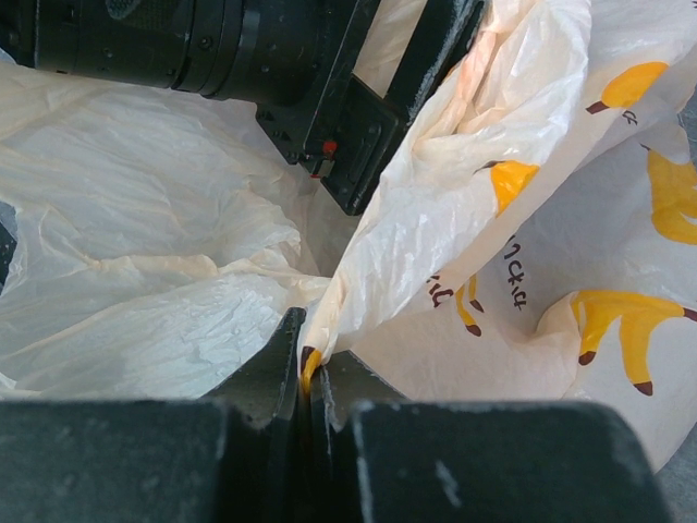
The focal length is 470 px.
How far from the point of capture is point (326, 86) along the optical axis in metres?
0.192

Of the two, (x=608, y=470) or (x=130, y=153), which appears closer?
(x=608, y=470)

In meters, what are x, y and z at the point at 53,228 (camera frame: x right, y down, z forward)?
(-0.147, -0.017, 0.222)

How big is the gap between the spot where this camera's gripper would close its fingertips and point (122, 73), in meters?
0.109

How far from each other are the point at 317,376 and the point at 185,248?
18.2cm

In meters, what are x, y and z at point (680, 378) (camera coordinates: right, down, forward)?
(0.155, 0.055, 0.231)

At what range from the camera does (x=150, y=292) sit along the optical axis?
245 mm

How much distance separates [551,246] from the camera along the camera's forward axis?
0.975 ft

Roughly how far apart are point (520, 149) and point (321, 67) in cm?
10.2

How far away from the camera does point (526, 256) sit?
0.967 feet

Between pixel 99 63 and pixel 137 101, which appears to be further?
pixel 137 101

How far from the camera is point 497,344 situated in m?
0.254

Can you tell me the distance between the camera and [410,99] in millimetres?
186

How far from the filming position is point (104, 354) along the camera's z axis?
23.6 centimetres

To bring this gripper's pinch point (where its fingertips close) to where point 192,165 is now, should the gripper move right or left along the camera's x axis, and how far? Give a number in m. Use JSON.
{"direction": "left", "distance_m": 0.069}

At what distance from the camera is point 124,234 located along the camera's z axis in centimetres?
23.6

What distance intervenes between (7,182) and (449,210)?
20.0 centimetres

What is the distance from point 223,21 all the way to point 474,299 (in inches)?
7.45

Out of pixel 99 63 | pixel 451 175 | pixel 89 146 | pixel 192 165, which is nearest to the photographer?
pixel 451 175

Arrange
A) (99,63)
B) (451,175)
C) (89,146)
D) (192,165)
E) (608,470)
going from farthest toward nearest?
(192,165)
(89,146)
(99,63)
(451,175)
(608,470)

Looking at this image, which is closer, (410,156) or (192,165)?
(410,156)

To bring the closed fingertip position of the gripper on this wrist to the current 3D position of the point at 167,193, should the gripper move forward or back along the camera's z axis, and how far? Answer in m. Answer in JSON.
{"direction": "forward", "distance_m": 0.090}

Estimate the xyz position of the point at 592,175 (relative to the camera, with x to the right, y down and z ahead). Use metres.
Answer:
(0.153, -0.054, 0.308)

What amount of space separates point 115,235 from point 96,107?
0.064 m

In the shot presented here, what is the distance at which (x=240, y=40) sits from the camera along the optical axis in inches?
6.63

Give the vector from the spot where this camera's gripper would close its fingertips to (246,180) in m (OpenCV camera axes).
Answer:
(-0.041, -0.061, 0.100)

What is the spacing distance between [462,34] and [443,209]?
89mm
